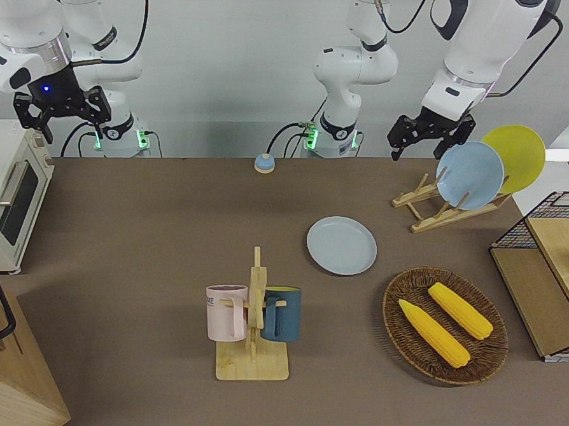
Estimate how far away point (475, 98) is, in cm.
61.8
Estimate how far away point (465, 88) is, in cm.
61.3
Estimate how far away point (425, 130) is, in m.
0.729
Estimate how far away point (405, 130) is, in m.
0.721
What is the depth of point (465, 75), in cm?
60.2
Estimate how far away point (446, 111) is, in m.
0.614
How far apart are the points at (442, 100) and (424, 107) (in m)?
0.090
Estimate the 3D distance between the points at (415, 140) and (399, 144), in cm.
3.0
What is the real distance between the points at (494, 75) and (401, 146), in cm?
19.1
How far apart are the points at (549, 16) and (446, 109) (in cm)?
20.8
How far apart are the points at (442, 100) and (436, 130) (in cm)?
13.1
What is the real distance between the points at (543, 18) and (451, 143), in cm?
23.3
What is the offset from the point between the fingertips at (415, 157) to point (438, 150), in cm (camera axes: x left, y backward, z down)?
-4.3, 1.1, -1.2
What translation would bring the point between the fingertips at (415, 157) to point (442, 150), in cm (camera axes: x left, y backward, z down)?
-4.4, 2.4, -1.0
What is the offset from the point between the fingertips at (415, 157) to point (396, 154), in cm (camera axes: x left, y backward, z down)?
5.0, 2.5, -0.2
